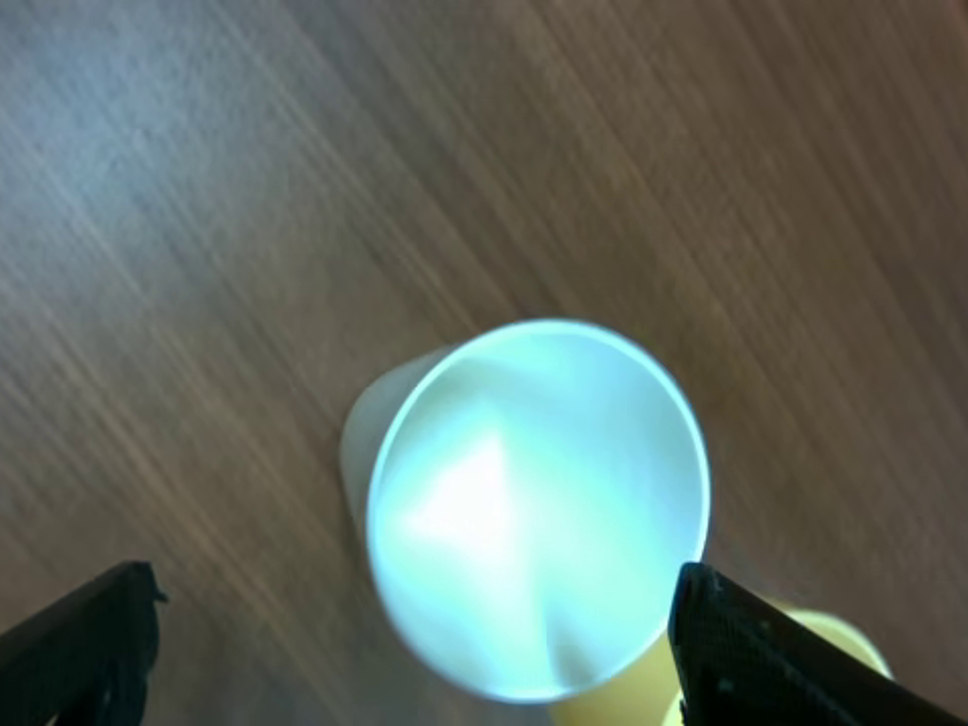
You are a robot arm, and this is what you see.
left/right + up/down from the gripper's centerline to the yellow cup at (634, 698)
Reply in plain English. You point straight at the yellow cup at (634, 698) after moving 5.2 cm to the right and 6.6 cm down.
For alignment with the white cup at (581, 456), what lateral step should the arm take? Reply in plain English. To line the gripper up with the white cup at (581, 456), it needs to move 4.2 cm to the right.
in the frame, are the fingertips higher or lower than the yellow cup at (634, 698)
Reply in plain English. In the frame, the fingertips appear higher than the yellow cup at (634, 698).
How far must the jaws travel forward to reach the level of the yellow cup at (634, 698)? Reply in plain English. In the pointing direction, the distance still to close between the jaws and the yellow cup at (634, 698) is 3.2 cm.
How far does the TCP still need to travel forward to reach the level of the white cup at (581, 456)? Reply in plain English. The axial distance from the jaws to the white cup at (581, 456) is 6.8 cm.
